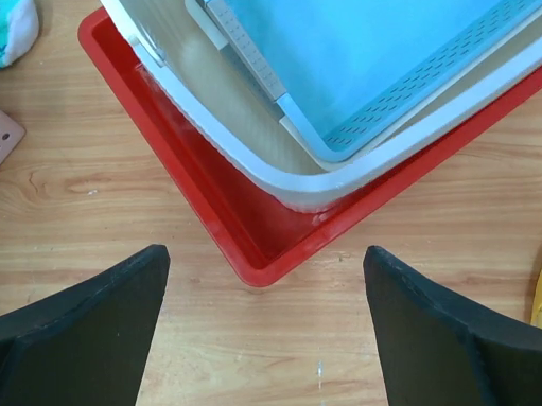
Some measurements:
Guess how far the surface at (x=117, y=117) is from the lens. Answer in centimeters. Roughly 44.2cm from the viewpoint.
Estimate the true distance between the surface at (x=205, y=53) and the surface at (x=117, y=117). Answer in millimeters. Straight line: 119mm.
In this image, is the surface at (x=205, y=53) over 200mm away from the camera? Yes
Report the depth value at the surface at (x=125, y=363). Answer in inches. 4.5in.
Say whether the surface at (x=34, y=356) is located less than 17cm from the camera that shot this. Yes
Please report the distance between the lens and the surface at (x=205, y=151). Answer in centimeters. Roughly 42.5cm from the viewpoint.
